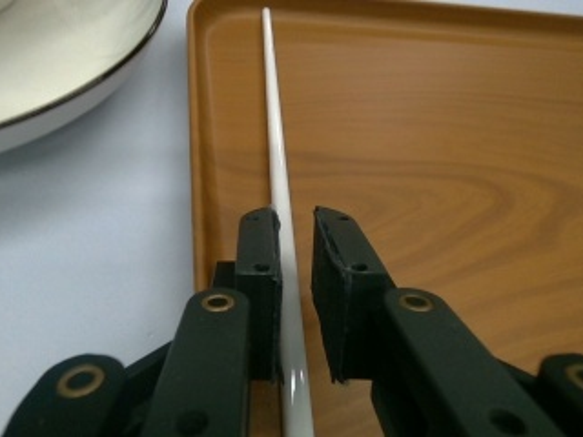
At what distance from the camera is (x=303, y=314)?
0.321ft

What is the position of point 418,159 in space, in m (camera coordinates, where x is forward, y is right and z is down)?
(0.163, 0.050, -0.024)

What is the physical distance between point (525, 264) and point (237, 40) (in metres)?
0.150

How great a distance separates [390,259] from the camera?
0.432 feet

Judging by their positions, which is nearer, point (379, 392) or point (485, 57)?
point (379, 392)

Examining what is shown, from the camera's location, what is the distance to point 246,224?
0.092m

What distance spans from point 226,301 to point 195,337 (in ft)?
0.037

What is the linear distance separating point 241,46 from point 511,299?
5.87 inches

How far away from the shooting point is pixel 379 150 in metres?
0.161

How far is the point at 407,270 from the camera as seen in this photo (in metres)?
0.131

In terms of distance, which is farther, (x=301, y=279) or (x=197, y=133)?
(x=197, y=133)

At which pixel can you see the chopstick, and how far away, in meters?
(274,137), 0.147 meters

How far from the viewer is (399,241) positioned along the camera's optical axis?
0.137 metres

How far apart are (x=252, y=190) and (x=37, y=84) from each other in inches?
3.49

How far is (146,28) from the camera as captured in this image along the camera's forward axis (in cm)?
13.9

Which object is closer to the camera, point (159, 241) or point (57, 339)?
point (57, 339)

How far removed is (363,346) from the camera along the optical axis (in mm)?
77

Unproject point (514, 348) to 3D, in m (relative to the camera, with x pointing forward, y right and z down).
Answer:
(0.124, 0.066, 0.039)
